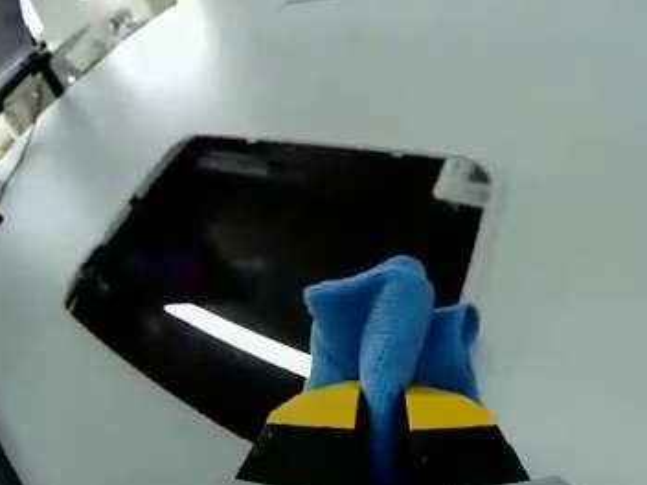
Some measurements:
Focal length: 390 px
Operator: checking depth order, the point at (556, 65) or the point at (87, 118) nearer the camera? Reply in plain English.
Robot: That would be the point at (556, 65).
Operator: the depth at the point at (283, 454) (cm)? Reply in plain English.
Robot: Depth: 7 centimetres.
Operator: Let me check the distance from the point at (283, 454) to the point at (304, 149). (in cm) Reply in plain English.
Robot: Close to 18 centimetres.
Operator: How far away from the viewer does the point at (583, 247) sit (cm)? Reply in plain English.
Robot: It's roughly 14 centimetres from the lens.
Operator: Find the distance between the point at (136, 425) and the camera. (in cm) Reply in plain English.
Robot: The point at (136, 425) sits about 15 centimetres away.
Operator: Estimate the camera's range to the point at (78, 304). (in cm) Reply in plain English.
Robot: About 21 centimetres.
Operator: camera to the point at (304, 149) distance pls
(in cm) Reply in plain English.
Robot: Roughly 23 centimetres.
